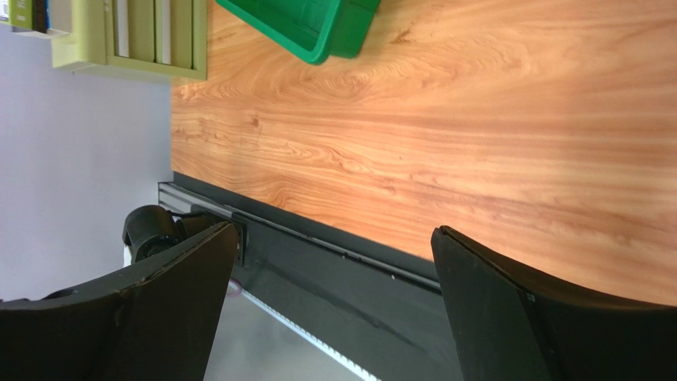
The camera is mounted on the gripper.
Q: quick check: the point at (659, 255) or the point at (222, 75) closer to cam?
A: the point at (659, 255)
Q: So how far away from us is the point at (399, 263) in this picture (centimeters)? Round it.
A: 34 cm
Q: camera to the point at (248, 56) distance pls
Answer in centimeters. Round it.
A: 51 cm
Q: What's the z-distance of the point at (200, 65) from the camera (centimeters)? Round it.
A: 60 cm
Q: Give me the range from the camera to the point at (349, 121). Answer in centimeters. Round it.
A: 38 cm
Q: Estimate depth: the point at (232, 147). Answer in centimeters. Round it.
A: 57 cm
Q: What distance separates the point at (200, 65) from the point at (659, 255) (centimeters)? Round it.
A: 65 cm
